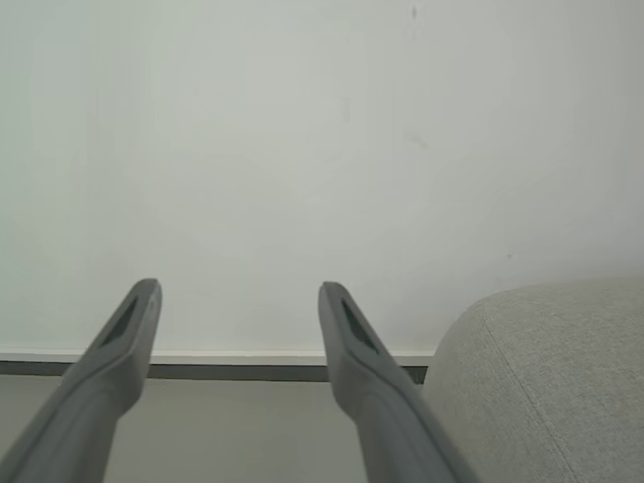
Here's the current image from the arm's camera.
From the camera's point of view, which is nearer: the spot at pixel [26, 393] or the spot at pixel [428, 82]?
spot at pixel [428, 82]
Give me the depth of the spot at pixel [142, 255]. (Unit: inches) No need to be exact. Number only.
26
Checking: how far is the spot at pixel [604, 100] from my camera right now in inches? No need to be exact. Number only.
22
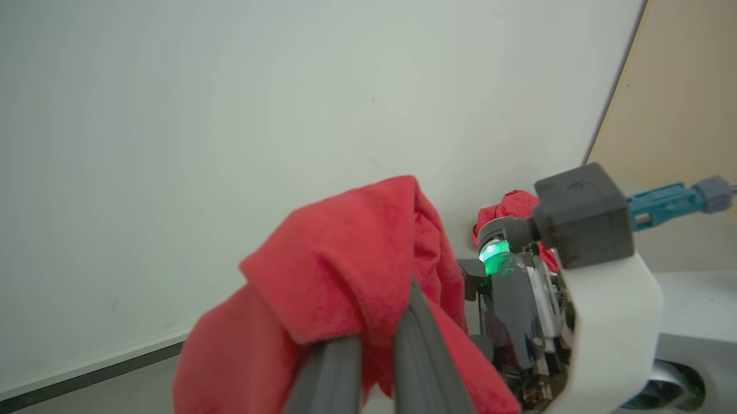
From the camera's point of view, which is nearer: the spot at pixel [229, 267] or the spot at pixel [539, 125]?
spot at pixel [229, 267]
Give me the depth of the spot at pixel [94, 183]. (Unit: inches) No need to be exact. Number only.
18
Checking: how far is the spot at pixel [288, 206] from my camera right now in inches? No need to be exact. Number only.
27
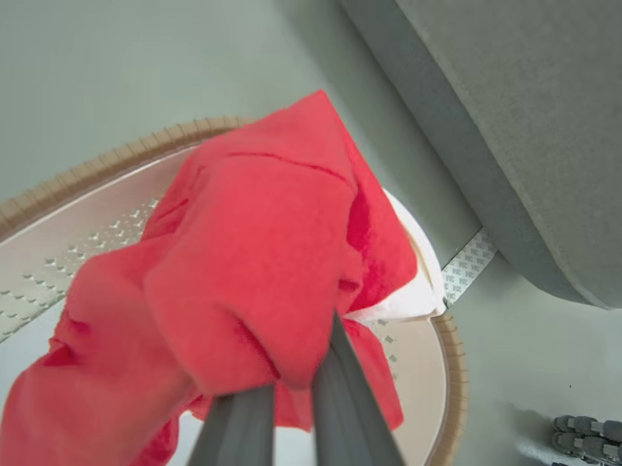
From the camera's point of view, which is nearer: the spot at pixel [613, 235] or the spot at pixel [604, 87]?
spot at pixel [604, 87]
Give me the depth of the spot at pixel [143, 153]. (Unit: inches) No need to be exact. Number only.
6
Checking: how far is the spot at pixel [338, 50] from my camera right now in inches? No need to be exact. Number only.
16
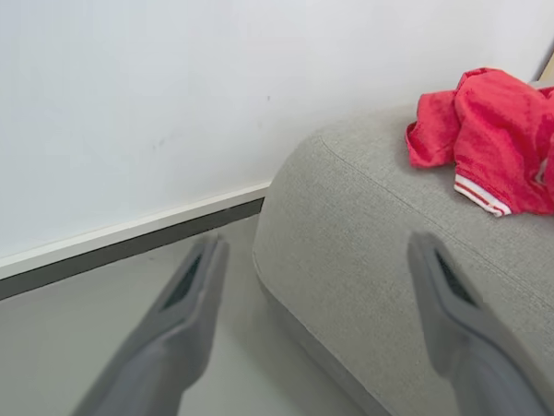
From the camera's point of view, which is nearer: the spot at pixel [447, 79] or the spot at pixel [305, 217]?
spot at pixel [305, 217]
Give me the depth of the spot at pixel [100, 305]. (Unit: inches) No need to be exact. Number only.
26
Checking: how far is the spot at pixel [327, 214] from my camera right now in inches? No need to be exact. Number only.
20
